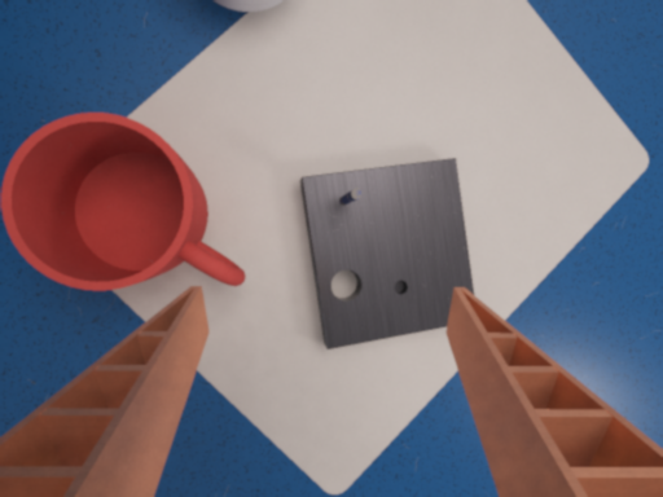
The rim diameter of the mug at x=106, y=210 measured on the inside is 7 cm.
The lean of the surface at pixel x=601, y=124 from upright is 90°.
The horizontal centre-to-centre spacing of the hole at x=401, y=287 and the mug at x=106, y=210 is 17 cm.
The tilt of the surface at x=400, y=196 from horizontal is 0°.
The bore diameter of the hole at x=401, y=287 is 1 cm.
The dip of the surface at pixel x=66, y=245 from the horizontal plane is 88°.
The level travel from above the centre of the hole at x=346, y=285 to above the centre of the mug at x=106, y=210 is 13 cm.
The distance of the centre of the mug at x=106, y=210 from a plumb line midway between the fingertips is 10 cm.
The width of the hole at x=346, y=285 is 2 cm.
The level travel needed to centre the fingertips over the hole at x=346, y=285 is 3 cm.
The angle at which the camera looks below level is 81°.
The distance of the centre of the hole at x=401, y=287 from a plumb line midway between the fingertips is 7 cm.
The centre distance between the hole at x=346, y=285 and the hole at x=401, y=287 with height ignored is 4 cm.
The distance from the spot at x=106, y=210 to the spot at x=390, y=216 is 17 cm.
